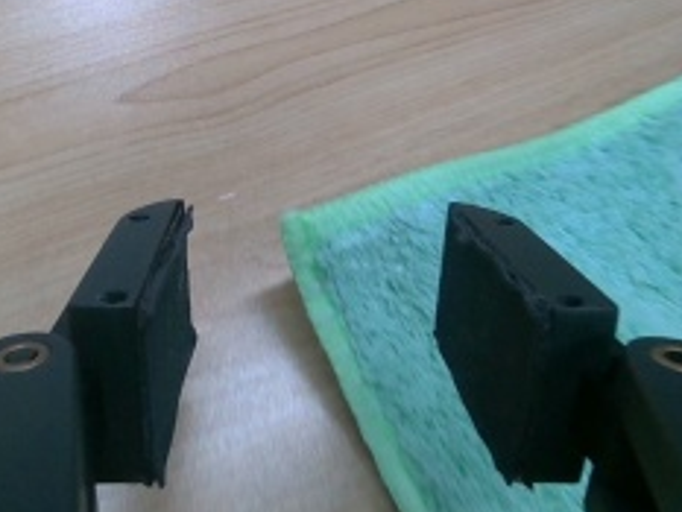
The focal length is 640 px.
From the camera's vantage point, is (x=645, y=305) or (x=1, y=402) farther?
(x=645, y=305)

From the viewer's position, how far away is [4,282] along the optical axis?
0.125 meters

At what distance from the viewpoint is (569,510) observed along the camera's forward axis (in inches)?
4.92

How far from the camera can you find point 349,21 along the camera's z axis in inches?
7.24

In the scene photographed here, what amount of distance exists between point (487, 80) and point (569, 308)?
0.402 ft

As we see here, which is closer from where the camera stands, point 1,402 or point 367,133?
point 1,402

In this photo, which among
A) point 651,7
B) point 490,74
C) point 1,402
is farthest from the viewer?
point 651,7

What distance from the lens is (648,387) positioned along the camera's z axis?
6.8 centimetres

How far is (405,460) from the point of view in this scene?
124mm

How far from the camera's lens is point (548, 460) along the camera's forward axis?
3.12 inches

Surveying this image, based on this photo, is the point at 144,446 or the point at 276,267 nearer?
the point at 144,446

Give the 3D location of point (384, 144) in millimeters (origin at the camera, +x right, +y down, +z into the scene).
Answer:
(11, -28, 164)

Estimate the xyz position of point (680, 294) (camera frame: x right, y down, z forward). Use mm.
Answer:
(80, 9, 158)

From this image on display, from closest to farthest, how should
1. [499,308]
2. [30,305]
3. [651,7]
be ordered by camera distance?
[499,308], [30,305], [651,7]

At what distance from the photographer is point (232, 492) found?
0.377 ft

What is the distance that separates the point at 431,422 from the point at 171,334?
62mm

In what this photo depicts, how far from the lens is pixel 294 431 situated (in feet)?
0.404

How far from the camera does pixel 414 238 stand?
0.140 meters

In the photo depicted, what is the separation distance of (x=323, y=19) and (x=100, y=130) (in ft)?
0.239

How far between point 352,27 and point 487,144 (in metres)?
0.052

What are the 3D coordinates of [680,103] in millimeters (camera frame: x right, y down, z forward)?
(93, -42, 186)
